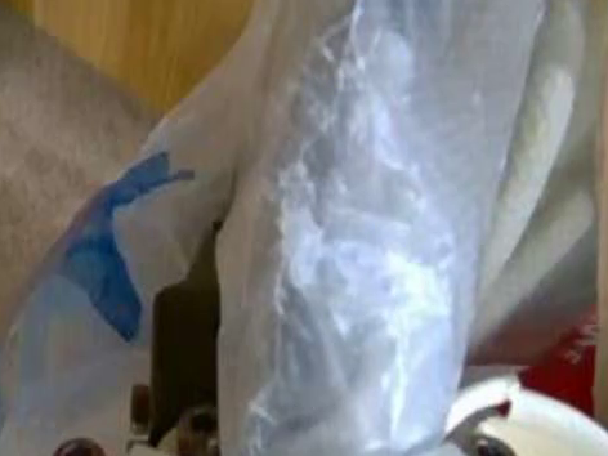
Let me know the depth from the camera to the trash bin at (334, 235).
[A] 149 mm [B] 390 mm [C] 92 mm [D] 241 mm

C

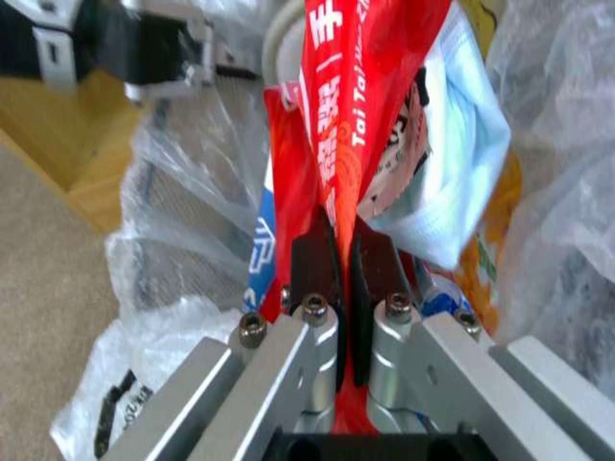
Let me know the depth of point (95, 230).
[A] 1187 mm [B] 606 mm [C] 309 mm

B

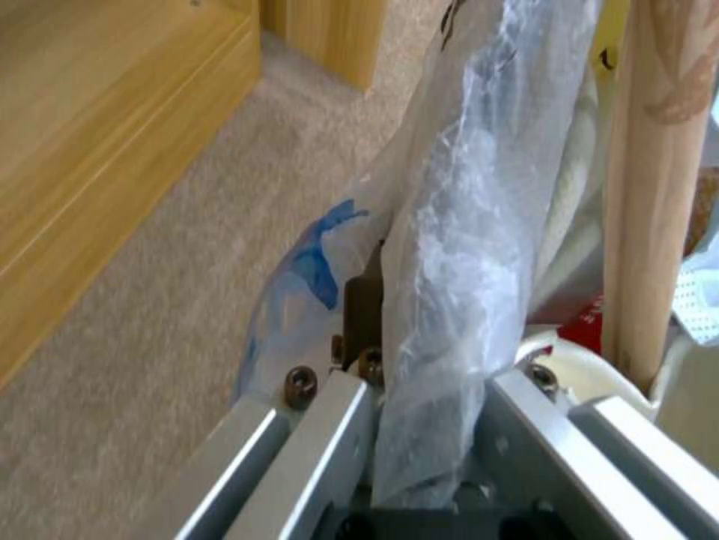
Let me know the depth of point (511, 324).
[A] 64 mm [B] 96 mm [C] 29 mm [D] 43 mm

B

